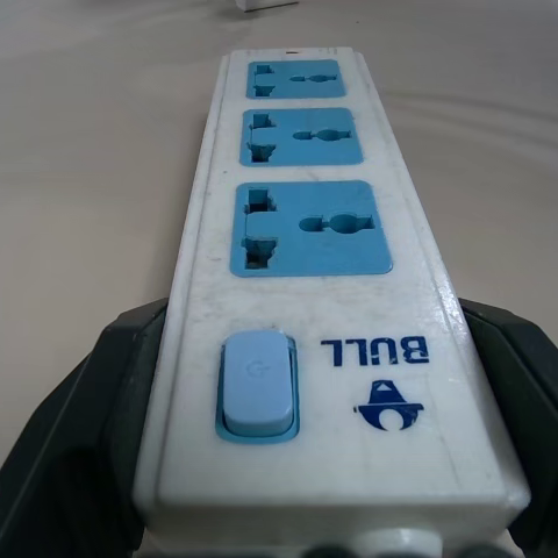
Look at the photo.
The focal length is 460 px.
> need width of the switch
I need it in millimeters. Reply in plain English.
That'd be about 11 mm.
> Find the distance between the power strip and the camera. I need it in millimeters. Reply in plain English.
The power strip sits about 70 mm away.
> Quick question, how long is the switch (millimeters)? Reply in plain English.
17 mm.
